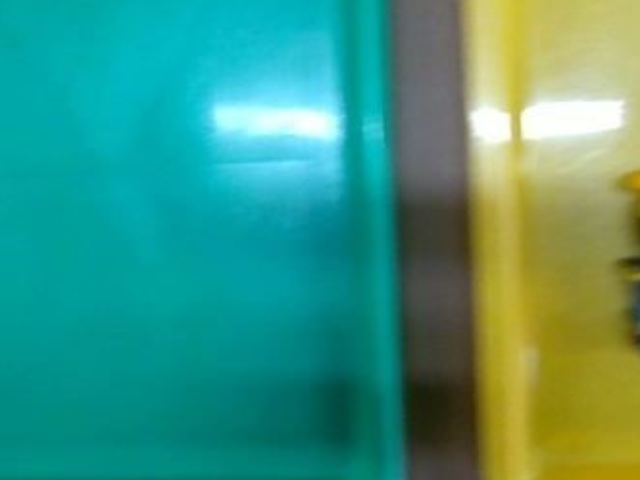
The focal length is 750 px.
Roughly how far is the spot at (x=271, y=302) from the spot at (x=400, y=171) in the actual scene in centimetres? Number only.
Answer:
8.3
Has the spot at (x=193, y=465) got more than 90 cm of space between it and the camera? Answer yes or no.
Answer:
No
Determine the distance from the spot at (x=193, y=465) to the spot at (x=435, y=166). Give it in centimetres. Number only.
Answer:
18.2
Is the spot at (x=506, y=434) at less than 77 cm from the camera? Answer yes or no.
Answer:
Yes
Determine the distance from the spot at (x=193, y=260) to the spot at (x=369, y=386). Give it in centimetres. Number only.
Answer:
9.9
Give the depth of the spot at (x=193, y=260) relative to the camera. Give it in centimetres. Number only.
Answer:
34.6
